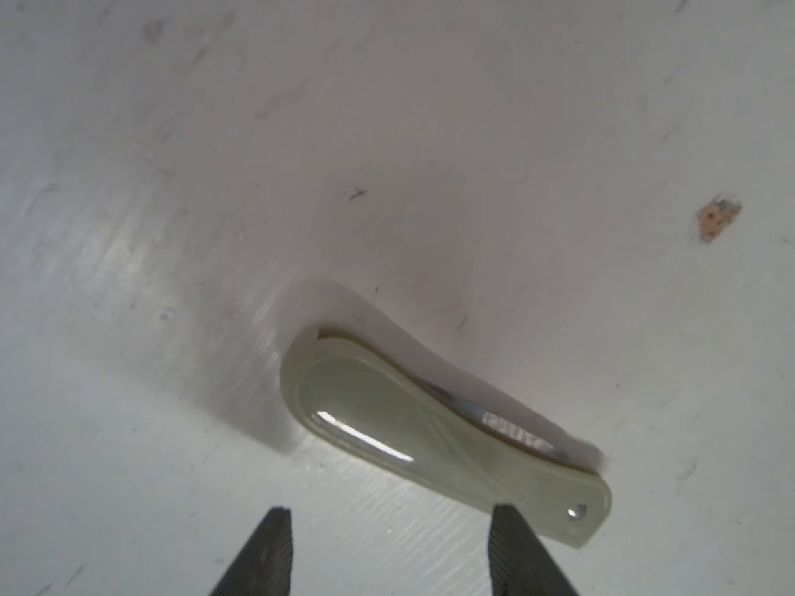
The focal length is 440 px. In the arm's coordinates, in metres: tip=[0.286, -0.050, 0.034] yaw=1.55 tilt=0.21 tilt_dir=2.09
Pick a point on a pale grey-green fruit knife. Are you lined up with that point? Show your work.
Pale grey-green fruit knife: at (425, 424)
Where the gripper would land: (344, 449)
Gap right in the image ≈ 0.018 m
Gap up in the image ≈ 0.009 m
Image right, in the arm's axes = (cos(yaw), sin(yaw)) = (cos(1.55), sin(1.55)) = (0.021, 1.000)
Image up, in the arm's axes = (-sin(yaw), cos(yaw)) = (-1.000, 0.021)
Move = gap right * image right + gap up * image up = 0.018 * (0.021, 1.000) + 0.009 * (-1.000, 0.021) = (-0.009, 0.018) m
Goal = tip + move = (0.286, -0.050) + (-0.009, 0.018) = (0.277, -0.032) m
Length of the move = sqrt((-0.009)^2 + 0.018^2) = 0.02012 m
Lined up (within 0.02 m)? 0.02012 >= 0.02, so no
